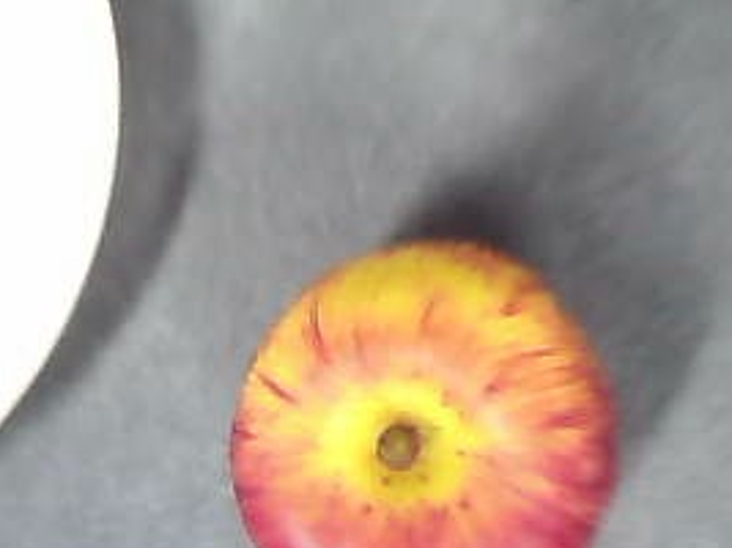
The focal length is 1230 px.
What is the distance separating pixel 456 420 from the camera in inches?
8.16

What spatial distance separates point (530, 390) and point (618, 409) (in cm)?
7.0

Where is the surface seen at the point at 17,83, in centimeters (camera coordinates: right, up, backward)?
(-7.5, 4.1, -26.6)

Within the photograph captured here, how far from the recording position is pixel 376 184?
0.271 metres

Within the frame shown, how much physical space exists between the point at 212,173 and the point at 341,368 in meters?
0.081

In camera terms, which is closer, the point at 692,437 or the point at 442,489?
the point at 442,489

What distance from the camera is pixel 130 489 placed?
27.6cm

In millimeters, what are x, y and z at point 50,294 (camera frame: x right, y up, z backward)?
(-65, -4, -259)

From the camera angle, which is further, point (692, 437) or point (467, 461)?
point (692, 437)

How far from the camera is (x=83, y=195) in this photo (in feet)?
0.835

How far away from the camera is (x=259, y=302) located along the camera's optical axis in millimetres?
273

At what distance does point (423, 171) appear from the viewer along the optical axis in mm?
271

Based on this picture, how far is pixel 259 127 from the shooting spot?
0.897 feet

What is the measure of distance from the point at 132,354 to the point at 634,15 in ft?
0.439

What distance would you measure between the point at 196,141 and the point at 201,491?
0.077m

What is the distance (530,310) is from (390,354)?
0.081 feet

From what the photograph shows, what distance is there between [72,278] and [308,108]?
0.062 metres

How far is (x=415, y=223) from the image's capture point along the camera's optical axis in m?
0.271

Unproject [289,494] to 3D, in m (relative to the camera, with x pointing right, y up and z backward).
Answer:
(-0.013, -0.036, -0.210)

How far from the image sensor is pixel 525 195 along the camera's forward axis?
0.269 meters
